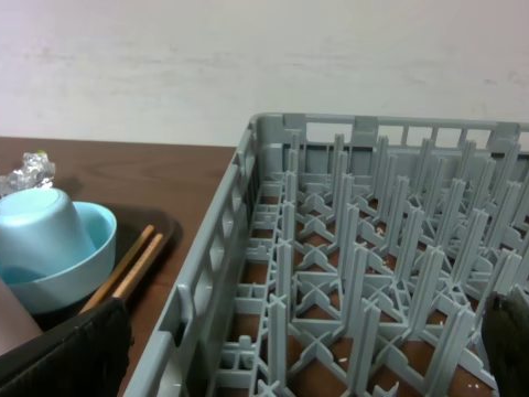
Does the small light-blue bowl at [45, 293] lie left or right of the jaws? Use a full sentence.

The lateral correction needed for the small light-blue bowl at [45, 293] is to the left.

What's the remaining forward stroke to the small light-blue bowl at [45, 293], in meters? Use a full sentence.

The remaining forward travel before the fingers are even with the small light-blue bowl at [45, 293] is 0.147 meters.

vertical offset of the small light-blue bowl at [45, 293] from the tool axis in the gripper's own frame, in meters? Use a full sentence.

The TCP, moving up or down in the gripper frame to center on the small light-blue bowl at [45, 293], needs to go 0.113 meters down.

